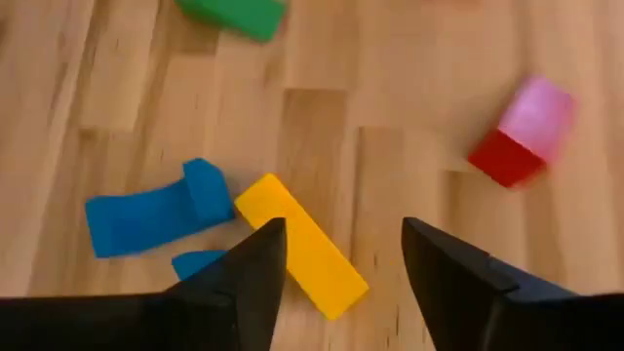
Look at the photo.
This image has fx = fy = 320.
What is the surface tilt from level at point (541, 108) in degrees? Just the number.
20

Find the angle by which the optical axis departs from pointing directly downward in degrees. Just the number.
12

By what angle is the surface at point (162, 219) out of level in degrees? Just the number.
18

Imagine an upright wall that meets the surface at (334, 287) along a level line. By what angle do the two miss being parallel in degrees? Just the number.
87

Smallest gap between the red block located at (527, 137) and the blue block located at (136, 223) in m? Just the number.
0.13

